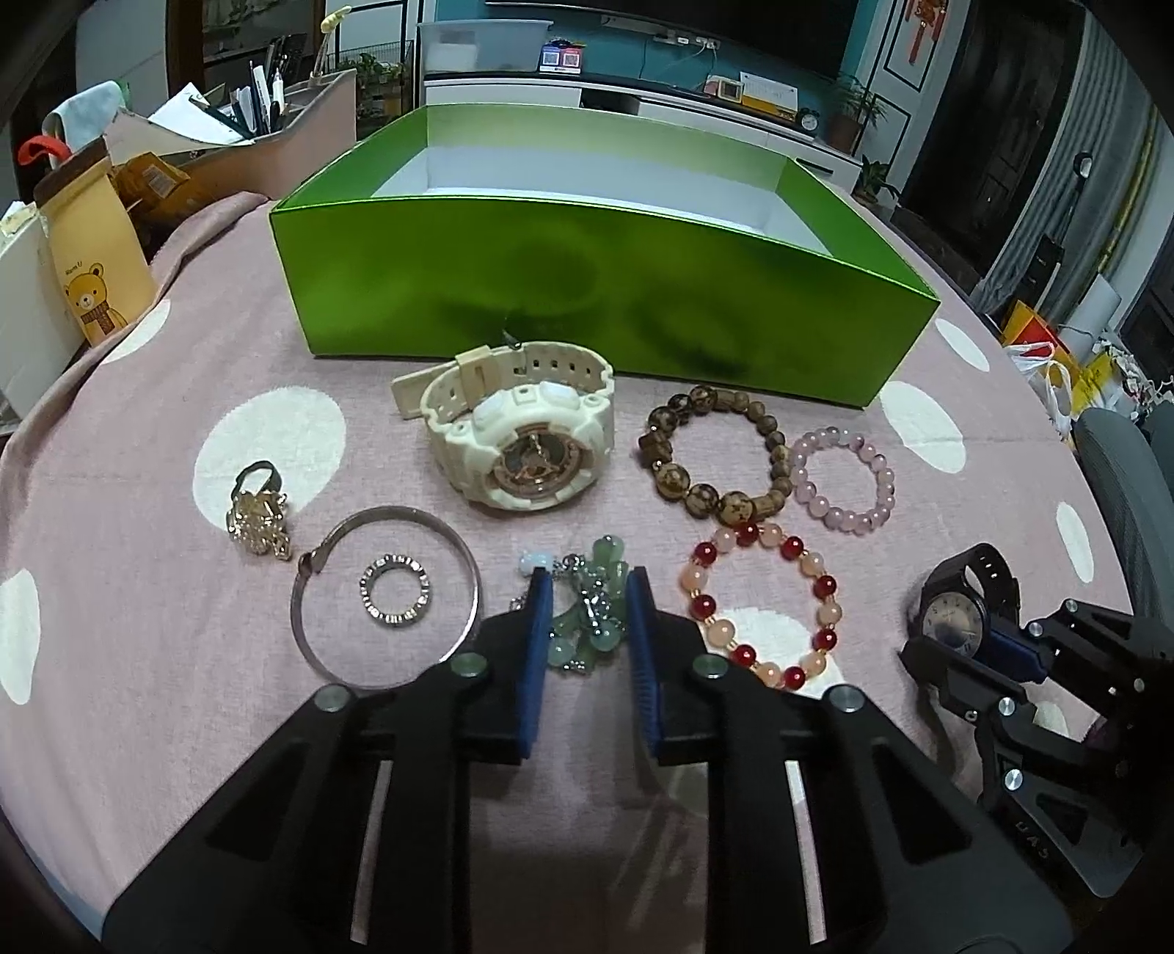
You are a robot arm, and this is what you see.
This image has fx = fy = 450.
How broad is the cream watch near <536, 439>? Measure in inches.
2.1
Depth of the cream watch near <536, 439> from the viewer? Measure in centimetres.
12.6
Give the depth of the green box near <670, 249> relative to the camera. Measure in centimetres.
13.8
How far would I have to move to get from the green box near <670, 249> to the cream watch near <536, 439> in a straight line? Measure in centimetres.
7.9
